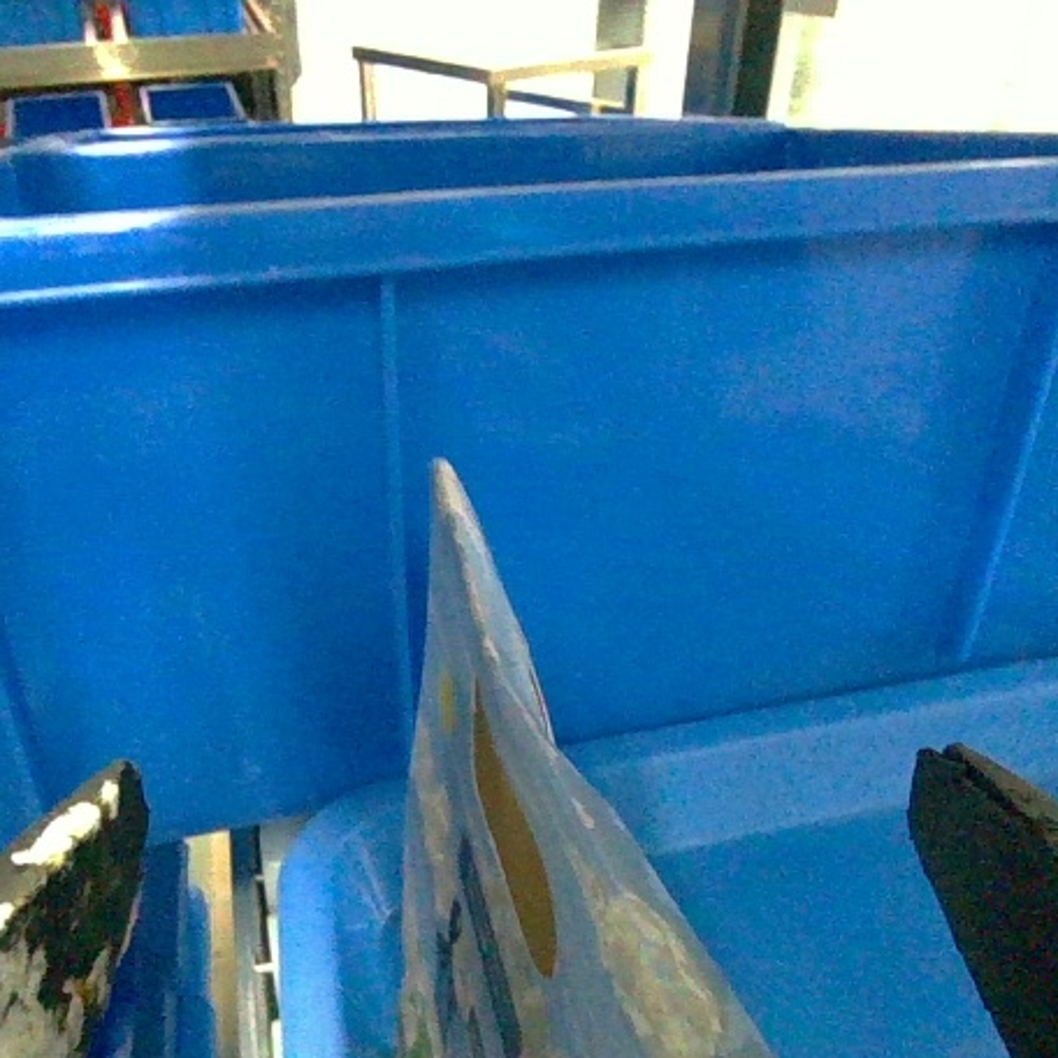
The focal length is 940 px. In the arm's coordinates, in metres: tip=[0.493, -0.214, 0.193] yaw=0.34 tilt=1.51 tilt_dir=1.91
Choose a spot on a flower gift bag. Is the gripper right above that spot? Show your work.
Flower gift bag: pixel (513, 952)
Spot straight below the gripper: (540, 800)
Gap right in the image ≈ -0.002 m
Gap up in the image ≈ 0.002 m
Image right, in the arm's axes = (cos(yaw), sin(yaw)) = (cos(0.34), sin(0.34)) = (0.943, 0.333)
Image up, in the arm's axes = (-sin(yaw), cos(yaw)) = (-0.333, 0.943)
Move = gap right * image right + gap up * image up = -0.002 * (0.943, 0.333) + 0.002 * (-0.333, 0.943) = (-0.003, 0.001) m
Goal = tip + move = (0.493, -0.214) + (-0.003, 0.001) = (0.490, -0.213) m
Length of the move = sqrt((-0.003)^2 + 0.001^2) = 0.003 m
Lined up (within 0.02 m)? 0.003 < 0.02, so yes
